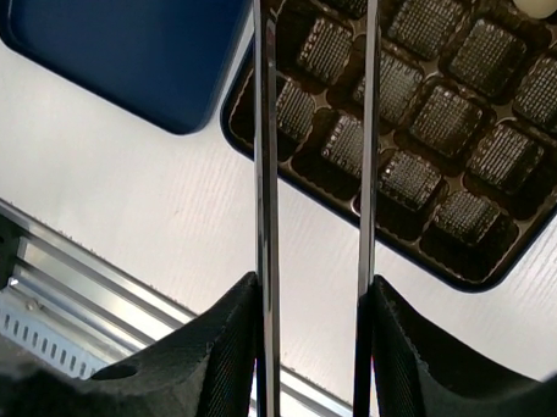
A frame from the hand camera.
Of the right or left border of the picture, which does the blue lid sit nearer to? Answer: left
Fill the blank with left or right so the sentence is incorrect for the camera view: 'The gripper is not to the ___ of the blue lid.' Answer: right
